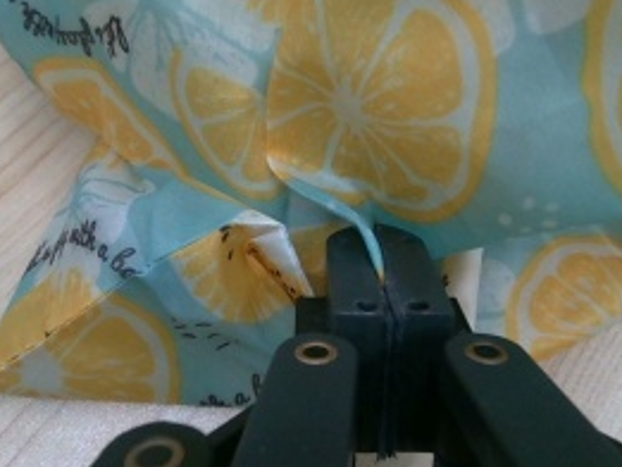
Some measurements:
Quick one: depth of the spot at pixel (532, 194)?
9.8 cm
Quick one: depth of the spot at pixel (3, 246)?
12.4 cm
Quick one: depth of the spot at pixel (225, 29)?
10.2 cm
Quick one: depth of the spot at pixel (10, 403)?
11.2 cm
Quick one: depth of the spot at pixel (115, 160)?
10.0 cm
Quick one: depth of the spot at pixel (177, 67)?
10.3 cm
